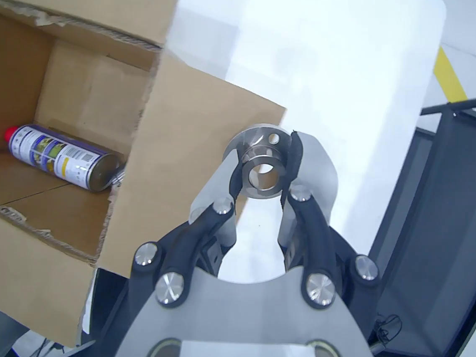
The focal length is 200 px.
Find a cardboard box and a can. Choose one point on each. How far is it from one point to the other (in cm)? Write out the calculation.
Cardboard box: at (92, 75), depth ≈ 33.2 cm
Can: at (76, 162), depth ≈ 28.4 cm
Difference in the image plane ≈ 15.0 cm
Depth difference = 33.2 - 28.4 = 4.8 cm
Total distance = √(difference in the image plane² + depth difference²) = √(15.0² + 4.8²) = 15.7 cm
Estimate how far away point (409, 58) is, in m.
0.310
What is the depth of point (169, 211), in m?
0.193
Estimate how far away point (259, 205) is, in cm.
35.0
